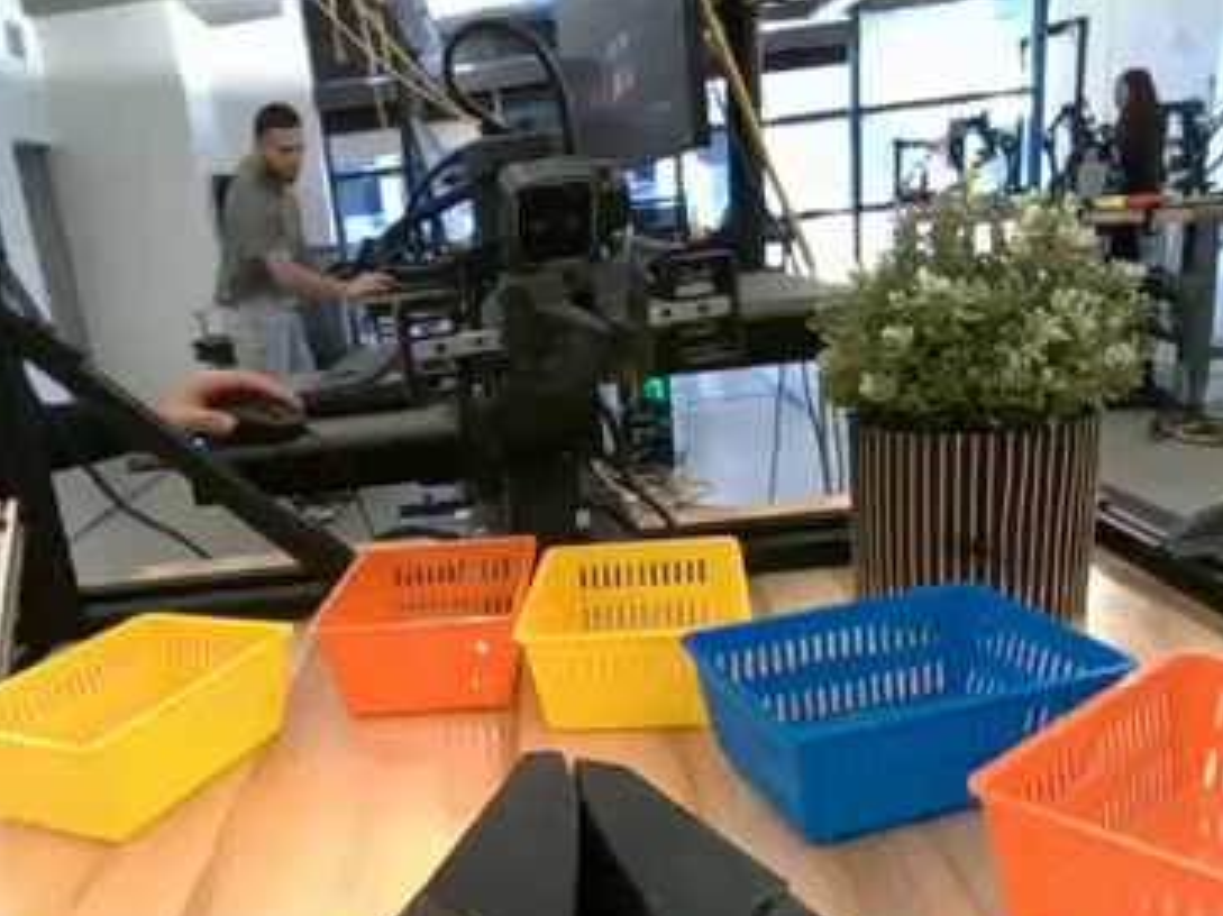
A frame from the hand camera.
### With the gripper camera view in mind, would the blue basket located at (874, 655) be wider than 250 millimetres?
nope

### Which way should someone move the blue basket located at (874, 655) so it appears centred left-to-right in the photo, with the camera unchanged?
left

